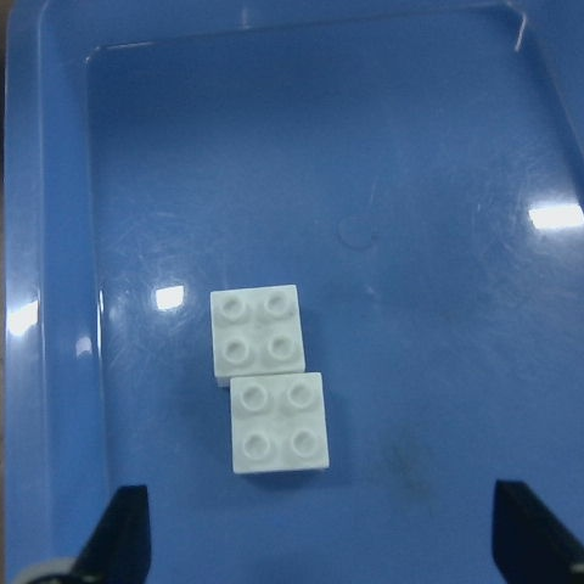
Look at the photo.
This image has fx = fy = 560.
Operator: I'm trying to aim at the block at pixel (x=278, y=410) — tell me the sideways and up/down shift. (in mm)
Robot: 12 millimetres left, 16 millimetres up
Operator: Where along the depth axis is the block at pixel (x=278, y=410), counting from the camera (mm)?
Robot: 190 millimetres
